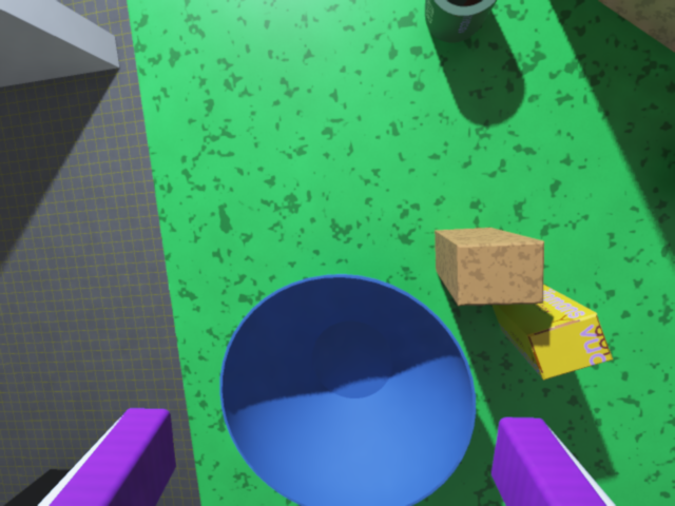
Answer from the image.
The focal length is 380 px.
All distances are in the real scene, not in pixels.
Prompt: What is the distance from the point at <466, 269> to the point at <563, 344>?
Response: 54 mm

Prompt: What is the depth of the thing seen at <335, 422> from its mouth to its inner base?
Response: 47 mm

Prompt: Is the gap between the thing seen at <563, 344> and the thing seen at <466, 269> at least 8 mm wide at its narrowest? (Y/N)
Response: Y

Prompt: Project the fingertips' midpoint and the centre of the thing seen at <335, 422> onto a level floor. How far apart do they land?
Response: 36 mm

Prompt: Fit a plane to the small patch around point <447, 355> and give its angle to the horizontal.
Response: 60°

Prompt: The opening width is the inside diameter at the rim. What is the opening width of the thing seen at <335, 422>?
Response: 120 mm

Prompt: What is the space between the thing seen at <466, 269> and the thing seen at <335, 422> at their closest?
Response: 12 mm

